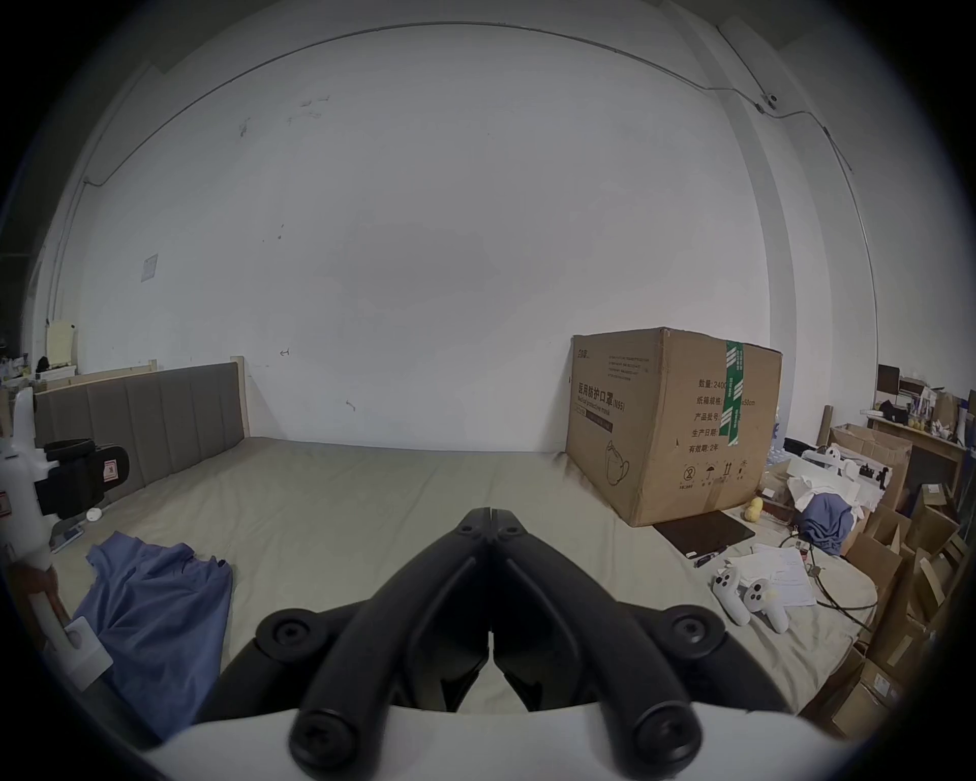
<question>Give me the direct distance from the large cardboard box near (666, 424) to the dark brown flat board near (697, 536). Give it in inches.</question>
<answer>approximately 12.2 in</answer>
